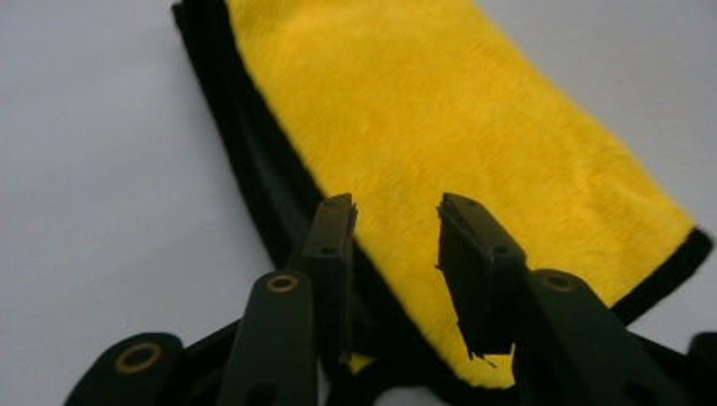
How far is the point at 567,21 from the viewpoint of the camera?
233 mm

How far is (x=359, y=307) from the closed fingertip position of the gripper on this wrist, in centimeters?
3.2

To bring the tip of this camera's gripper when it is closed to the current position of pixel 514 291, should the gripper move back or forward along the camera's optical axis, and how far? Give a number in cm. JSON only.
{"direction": "back", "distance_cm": 3.8}

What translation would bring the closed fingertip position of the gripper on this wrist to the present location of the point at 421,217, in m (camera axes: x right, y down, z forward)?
(0.017, -0.001, 0.045)

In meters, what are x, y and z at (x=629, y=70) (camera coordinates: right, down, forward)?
(0.164, -0.081, 0.220)

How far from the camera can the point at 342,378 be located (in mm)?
110

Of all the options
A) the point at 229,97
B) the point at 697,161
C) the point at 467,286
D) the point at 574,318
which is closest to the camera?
the point at 574,318

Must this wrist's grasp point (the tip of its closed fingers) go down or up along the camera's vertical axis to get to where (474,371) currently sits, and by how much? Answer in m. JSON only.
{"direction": "down", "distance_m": 0.047}

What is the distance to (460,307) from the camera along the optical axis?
0.089m

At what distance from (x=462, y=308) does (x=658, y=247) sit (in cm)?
13.5

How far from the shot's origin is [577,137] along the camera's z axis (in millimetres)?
188

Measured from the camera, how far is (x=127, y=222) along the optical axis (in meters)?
0.142

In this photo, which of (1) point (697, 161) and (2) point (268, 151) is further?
(1) point (697, 161)

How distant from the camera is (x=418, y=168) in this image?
16.9cm

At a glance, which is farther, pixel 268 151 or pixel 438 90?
pixel 438 90

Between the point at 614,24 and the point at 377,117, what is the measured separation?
18.5cm

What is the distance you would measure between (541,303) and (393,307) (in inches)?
2.68

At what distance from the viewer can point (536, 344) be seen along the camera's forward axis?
0.212 ft

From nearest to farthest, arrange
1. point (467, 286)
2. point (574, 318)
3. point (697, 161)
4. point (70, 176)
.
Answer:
point (574, 318), point (467, 286), point (70, 176), point (697, 161)

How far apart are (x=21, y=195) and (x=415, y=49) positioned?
0.622 ft

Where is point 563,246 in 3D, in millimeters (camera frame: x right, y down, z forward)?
(91, 19, 162)

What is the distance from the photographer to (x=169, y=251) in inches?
5.49

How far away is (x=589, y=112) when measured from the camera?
0.201m

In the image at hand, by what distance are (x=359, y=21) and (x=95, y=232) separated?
0.525ft

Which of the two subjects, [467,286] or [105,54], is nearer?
[467,286]

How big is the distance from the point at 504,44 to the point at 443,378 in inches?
7.31

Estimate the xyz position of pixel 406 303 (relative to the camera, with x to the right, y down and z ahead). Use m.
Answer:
(0.017, 0.035, 0.129)
